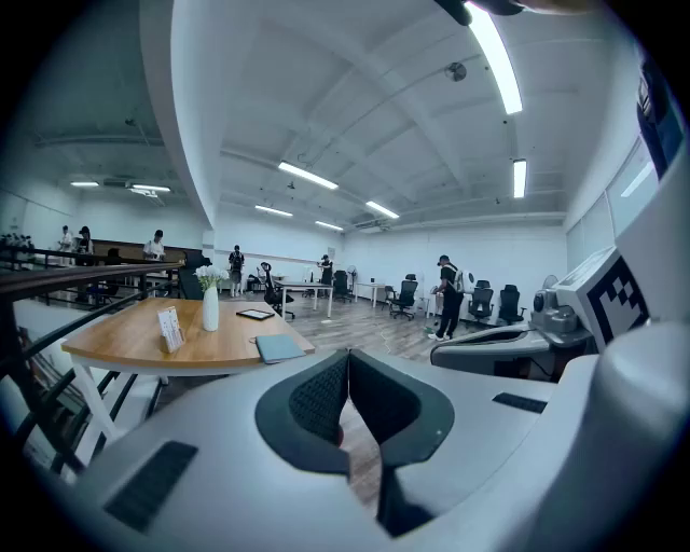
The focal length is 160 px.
<question>What's the range from the camera to the surface at x=285, y=327? A rough figure will do.</question>
<answer>0.9 meters.</answer>
<question>Locate a notebook with one point.</question>
<answer>x=280, y=348</answer>
<question>Can you tell if the surface at x=474, y=320 is closer to the camera than the surface at x=326, y=178?</question>
<answer>No.</answer>
